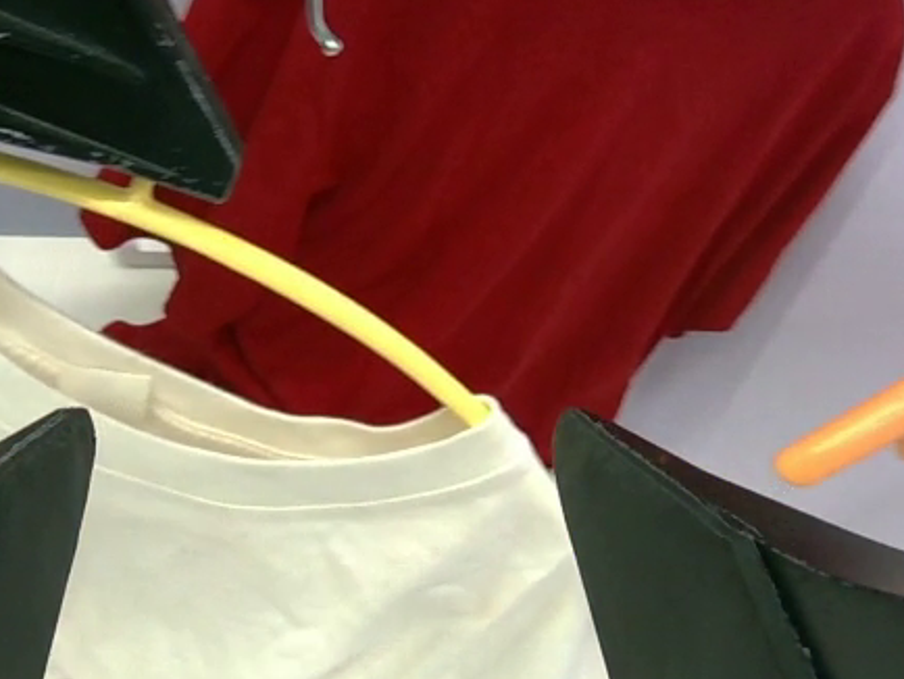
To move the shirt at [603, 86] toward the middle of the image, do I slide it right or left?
Left.

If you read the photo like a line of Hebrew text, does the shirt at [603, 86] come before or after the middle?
Before.

